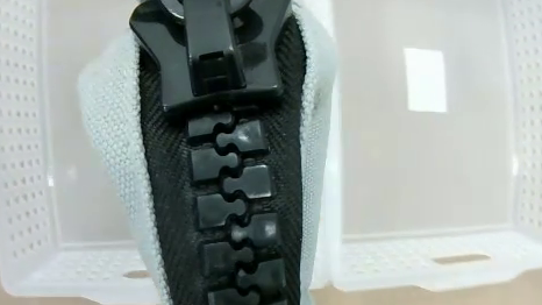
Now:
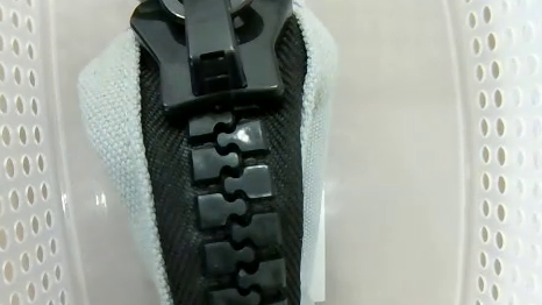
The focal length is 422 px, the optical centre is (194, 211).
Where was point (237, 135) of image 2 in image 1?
moved
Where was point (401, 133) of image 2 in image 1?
hidden
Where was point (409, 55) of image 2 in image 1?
out of view
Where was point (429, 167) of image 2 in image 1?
hidden
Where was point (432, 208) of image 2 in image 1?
hidden
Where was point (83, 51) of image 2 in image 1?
out of view
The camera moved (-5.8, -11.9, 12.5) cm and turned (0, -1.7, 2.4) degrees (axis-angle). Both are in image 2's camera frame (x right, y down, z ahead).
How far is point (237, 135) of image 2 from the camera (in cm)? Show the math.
Match in image 1: it moved, so can't triangulate
Estimated depth ≈ 7.5 cm
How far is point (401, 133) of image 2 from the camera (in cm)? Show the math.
Match in image 1: hidden, so can't triangulate
Estimated depth ≈ 16.6 cm
